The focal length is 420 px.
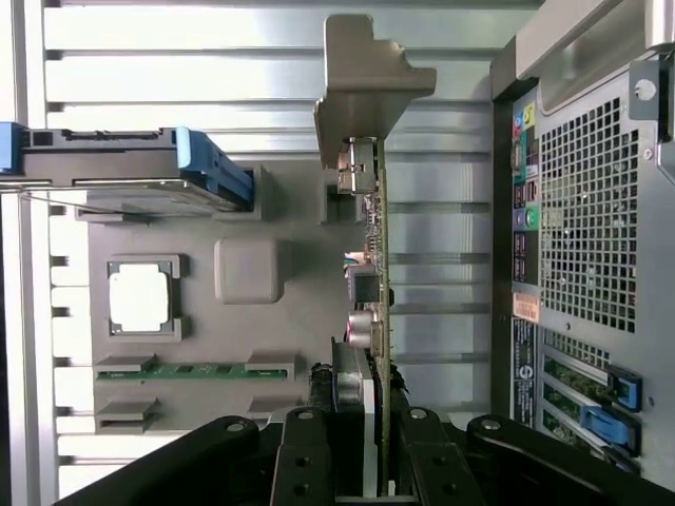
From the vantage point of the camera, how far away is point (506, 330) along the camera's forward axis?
31.2 cm

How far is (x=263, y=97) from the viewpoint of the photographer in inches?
12.64

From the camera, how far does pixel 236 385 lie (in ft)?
1.05

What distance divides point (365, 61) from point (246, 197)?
18.3 centimetres

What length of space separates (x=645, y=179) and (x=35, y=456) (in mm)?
450

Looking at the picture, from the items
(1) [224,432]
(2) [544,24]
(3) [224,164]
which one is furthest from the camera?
(2) [544,24]

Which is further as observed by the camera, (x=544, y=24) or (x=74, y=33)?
(x=74, y=33)

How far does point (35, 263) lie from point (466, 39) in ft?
1.25

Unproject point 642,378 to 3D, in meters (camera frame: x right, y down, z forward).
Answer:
(0.135, 0.053, 0.180)

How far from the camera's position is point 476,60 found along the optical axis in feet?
1.05

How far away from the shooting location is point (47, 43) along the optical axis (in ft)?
1.05

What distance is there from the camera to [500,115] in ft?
1.00

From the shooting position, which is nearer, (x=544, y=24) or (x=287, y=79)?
(x=544, y=24)

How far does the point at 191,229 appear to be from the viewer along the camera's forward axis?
0.32 meters

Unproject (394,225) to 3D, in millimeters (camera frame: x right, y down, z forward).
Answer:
(46, -26, 325)

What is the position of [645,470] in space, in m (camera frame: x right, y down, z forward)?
(0.135, 0.093, 0.180)

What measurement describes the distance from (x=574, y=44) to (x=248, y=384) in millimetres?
320

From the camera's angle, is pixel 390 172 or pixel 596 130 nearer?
pixel 596 130

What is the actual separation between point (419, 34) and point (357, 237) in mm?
165

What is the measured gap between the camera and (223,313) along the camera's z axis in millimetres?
319

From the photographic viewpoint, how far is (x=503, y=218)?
0.31 m

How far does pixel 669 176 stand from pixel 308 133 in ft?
0.75

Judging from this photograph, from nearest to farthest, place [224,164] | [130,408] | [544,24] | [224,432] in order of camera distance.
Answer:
[224,432], [224,164], [544,24], [130,408]
